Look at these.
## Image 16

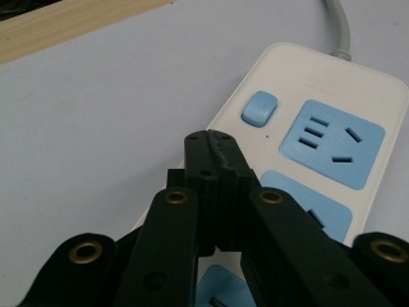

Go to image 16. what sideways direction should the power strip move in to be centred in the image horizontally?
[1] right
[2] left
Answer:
[2]
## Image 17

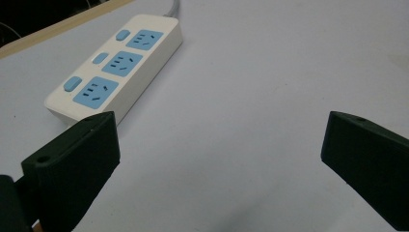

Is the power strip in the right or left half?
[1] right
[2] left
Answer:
[2]
